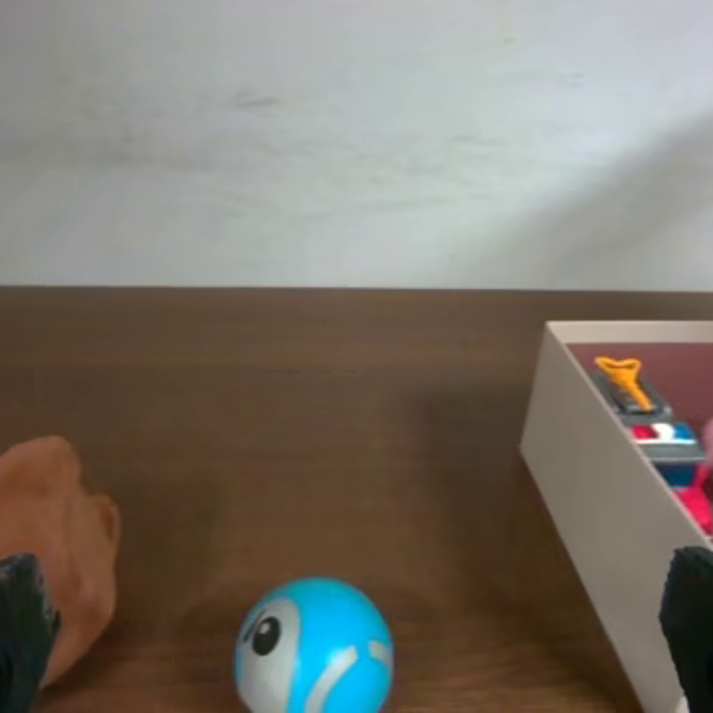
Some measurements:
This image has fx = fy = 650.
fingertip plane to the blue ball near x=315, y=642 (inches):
3
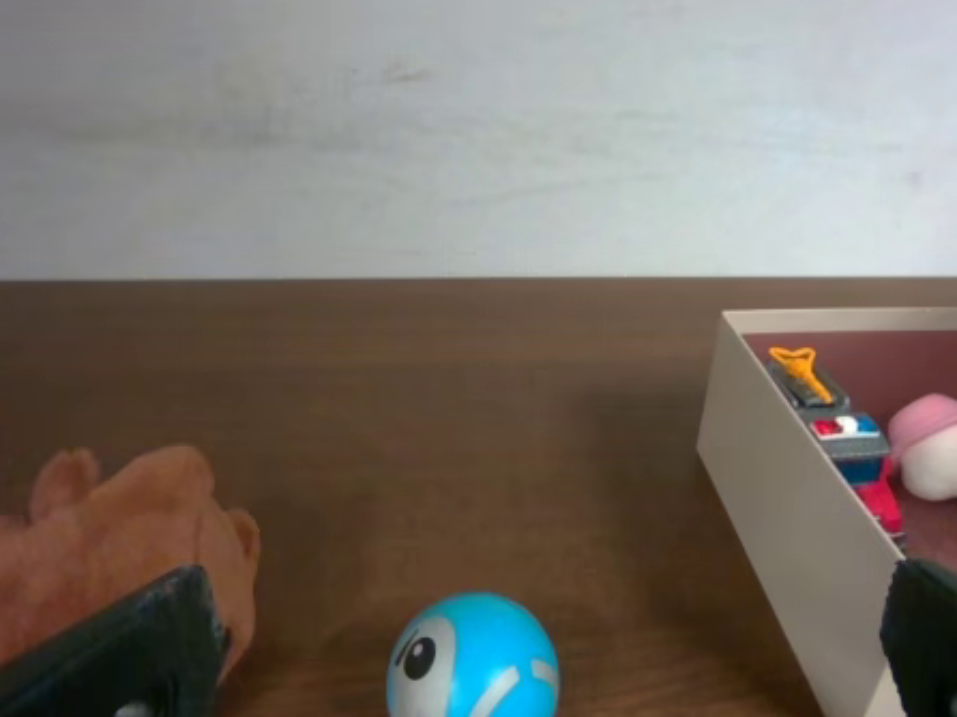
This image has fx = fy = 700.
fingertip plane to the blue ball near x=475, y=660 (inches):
3
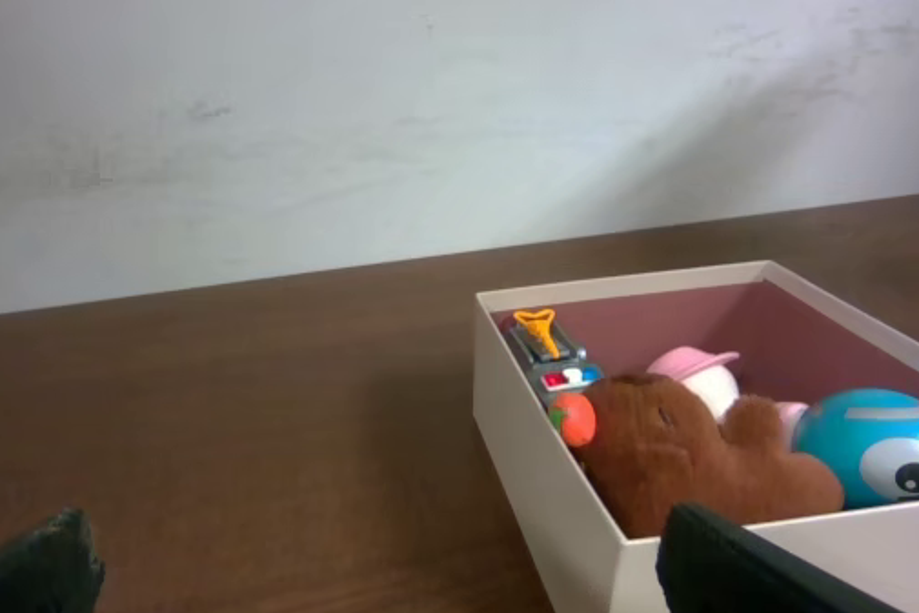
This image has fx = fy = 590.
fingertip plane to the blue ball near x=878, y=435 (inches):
5
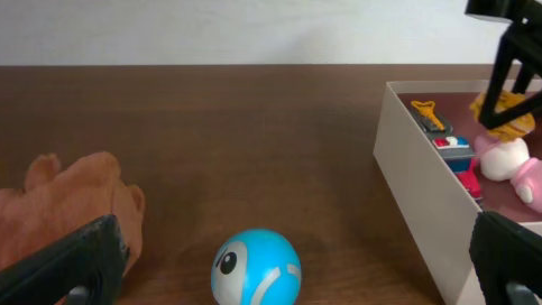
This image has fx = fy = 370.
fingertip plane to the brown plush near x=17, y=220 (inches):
4
